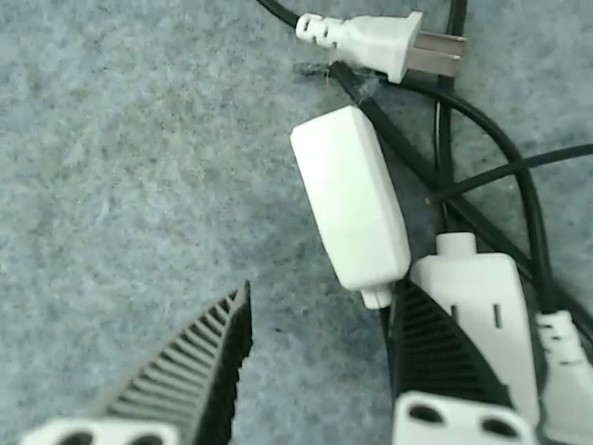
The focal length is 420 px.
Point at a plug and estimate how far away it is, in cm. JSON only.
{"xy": [380, 42], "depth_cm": 12.6}
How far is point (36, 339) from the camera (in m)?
0.147
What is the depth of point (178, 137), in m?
0.147
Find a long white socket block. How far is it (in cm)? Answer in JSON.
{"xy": [351, 209], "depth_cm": 11.3}
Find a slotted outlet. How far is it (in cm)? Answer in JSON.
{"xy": [486, 307], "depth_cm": 12.0}
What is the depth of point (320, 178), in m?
0.118
